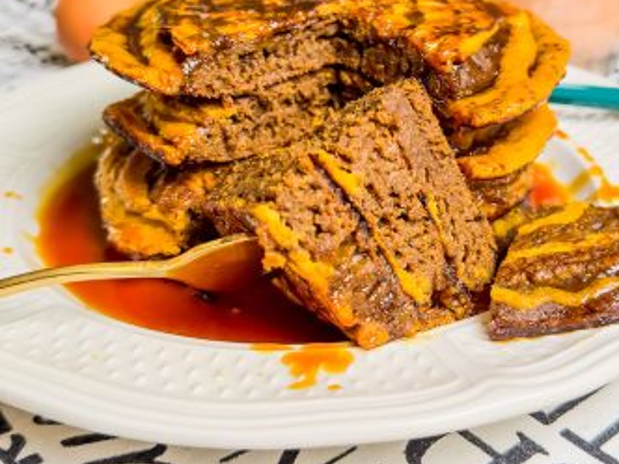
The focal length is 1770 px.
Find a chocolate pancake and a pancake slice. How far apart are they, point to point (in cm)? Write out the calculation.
Chocolate pancake: pixel (338, 34), depth ≈ 51.1 cm
Pancake slice: pixel (368, 220), depth ≈ 44.5 cm
Difference across the image ≈ 5.1 cm
Depth difference = 51.1 - 44.5 = 6.6 cm
Total distance = √(difference across the image² + depth difference²) = √(5.1² + 6.6²) = 8.3 cm
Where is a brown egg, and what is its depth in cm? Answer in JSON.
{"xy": [97, 0], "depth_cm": 62.1}
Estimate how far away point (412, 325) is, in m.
0.441
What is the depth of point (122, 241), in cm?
48.8
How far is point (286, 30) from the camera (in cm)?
49.5
